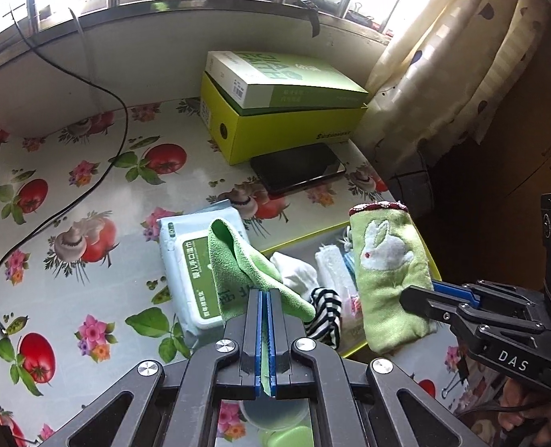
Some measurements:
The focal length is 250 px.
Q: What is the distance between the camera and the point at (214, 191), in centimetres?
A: 34.7 cm.
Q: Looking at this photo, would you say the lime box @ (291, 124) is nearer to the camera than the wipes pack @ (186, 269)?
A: No.
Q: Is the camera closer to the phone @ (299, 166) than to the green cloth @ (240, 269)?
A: No.
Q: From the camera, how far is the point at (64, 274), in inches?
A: 8.9 in.
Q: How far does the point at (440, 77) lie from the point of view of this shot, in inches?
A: 14.1 in.
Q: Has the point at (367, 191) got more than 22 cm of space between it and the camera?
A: Yes.
